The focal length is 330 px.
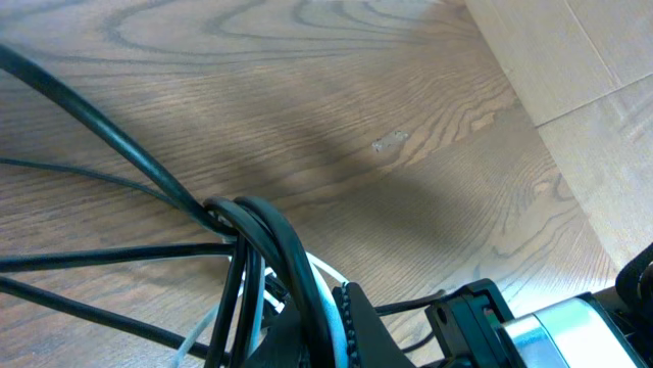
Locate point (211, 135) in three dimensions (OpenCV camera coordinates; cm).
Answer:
(-12.1, -5.0, 34.2)

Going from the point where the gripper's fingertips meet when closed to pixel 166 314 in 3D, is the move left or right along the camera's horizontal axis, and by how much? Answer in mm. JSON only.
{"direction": "left", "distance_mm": 131}

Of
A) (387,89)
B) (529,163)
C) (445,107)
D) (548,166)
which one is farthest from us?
(548,166)

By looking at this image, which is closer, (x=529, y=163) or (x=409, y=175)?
(x=409, y=175)

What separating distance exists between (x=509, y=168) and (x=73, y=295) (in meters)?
0.699

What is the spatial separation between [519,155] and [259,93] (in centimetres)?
58.2

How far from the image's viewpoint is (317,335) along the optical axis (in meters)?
0.070

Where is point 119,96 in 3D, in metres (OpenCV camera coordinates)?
(-0.194, -0.081, 0.305)

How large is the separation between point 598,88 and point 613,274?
0.428 metres

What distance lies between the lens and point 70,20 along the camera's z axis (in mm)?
305

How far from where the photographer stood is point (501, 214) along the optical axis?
587 millimetres

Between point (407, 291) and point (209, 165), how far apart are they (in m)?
0.277

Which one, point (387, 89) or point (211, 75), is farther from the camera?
point (387, 89)

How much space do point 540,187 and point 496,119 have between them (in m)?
0.175

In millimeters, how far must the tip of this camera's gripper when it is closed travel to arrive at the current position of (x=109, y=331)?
233

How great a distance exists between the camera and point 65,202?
0.842ft

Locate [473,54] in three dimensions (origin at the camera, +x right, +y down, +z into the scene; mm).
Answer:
(330, -295, 750)

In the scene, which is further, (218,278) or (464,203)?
(464,203)

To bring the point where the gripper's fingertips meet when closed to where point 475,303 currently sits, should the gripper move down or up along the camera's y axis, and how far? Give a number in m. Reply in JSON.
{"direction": "down", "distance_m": 0.021}

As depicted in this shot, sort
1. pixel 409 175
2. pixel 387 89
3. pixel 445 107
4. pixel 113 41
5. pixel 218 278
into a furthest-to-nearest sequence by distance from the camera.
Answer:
pixel 445 107, pixel 387 89, pixel 409 175, pixel 113 41, pixel 218 278

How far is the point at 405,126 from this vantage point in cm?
52.2

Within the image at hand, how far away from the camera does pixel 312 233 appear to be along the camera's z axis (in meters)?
0.367

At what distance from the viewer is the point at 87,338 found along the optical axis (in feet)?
0.776

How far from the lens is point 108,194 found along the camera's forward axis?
27.4 cm

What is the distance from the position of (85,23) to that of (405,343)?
47.2 centimetres

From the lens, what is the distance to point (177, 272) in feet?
0.925

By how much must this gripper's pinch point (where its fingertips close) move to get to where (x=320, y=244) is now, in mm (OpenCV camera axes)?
(-8, 33, 273)
